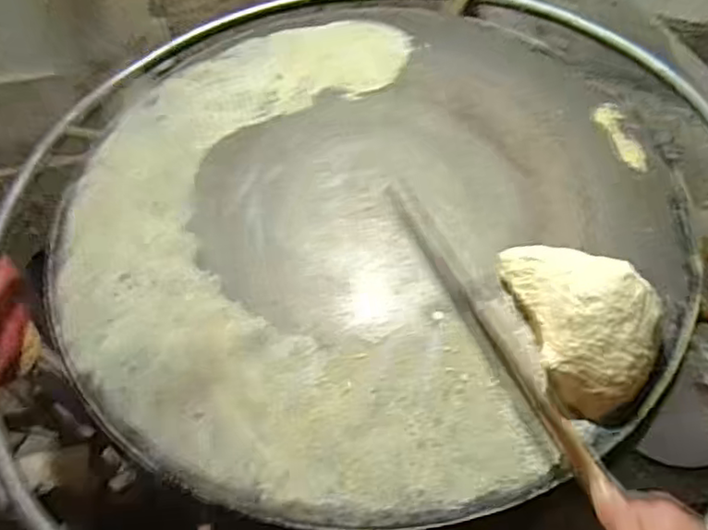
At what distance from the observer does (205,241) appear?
2.082 feet

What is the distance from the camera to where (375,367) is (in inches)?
21.49

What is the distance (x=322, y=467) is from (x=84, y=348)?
0.810ft

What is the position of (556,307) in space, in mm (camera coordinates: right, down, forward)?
(166, 34, 515)

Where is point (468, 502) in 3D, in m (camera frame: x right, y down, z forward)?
(0.088, 0.182, 0.484)

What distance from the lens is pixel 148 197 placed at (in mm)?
665

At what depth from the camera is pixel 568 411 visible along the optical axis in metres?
0.522

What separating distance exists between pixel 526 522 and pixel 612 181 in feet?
2.423

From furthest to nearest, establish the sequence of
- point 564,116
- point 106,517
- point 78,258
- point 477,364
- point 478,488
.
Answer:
point 106,517
point 564,116
point 78,258
point 477,364
point 478,488

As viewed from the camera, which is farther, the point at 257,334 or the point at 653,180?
the point at 653,180

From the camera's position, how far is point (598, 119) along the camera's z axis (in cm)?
70.2

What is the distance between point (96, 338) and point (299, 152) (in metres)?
0.283

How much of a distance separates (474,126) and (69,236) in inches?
17.60

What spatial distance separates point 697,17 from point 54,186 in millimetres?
899

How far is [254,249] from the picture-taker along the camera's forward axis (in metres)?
0.620

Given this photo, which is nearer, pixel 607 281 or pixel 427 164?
pixel 607 281

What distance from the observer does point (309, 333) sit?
1.863 ft

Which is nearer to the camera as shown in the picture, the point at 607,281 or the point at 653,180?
the point at 607,281

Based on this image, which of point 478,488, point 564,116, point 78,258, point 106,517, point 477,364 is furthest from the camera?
point 106,517

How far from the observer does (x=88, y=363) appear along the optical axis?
566 mm

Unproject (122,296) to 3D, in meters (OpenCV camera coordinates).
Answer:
(-0.221, 0.030, 0.601)

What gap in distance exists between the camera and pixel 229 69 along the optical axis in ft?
2.557

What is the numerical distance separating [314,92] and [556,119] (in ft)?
0.912
